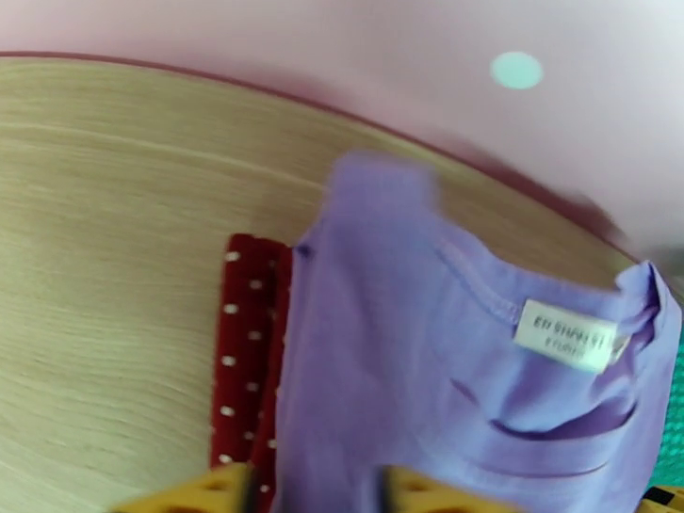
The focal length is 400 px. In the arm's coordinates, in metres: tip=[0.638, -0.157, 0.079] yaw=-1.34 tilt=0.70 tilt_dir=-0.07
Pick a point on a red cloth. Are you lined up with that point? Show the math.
Red cloth: pixel (253, 311)
Where the gripper would land if lowered straight down: (277, 435)
Gap right in the picture: about -0.014 m
Gap up in the picture: about 0.047 m
Picture right, in the arm's axes = (cos(yaw), sin(yaw)) = (cos(-1.34), sin(-1.34)) = (0.229, -0.973)
Picture up, in the arm's axes = (-sin(yaw), cos(yaw)) = (0.973, 0.229)
Move = gap right * picture right + gap up * picture up = -0.014 * (0.229, -0.973) + 0.047 * (0.973, 0.229) = (0.043, 0.024) m
Goal = tip + move = (0.638, -0.157) + (0.043, 0.024) = (0.681, -0.133) m
Distance to move = sqrt(0.043^2 + 0.024^2) = 0.049 m
Lined up (within 0.02 m)? 0.049 >= 0.02, so no
